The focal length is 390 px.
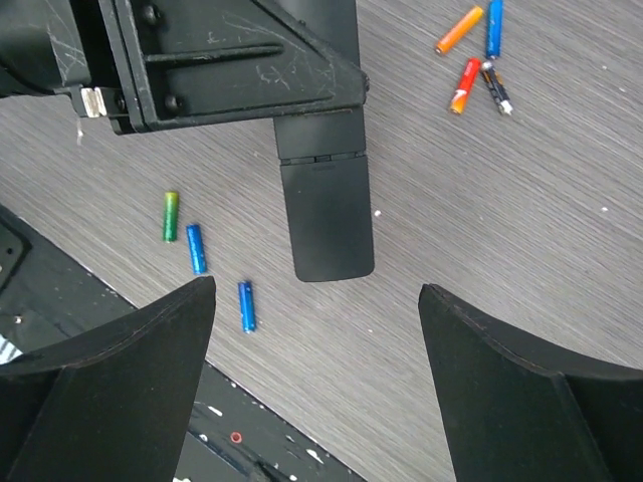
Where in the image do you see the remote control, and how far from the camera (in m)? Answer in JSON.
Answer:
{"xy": [327, 216], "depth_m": 0.173}

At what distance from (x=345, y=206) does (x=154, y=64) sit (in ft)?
0.296

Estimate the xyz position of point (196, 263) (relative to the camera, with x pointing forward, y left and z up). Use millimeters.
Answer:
(333, 107, -19)

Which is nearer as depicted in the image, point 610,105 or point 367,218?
point 367,218

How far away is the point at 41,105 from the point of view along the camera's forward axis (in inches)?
14.15

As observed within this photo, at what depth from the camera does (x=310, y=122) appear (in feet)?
0.525

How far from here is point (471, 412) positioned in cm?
9.7

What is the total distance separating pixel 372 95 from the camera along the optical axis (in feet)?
1.046

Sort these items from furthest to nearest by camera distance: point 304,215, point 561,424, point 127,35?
point 304,215 > point 127,35 > point 561,424

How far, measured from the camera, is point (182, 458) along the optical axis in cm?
34.5

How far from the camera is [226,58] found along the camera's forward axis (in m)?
0.143

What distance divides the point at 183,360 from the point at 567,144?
1.030ft

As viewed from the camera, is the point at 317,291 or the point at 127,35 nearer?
the point at 127,35

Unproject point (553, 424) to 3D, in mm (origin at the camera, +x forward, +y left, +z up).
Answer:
(63, -37, -30)

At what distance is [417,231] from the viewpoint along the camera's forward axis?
12.49 inches

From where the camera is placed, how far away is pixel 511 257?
0.308m

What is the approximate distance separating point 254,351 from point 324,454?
4.13 inches

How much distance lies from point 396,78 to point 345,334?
0.213 meters
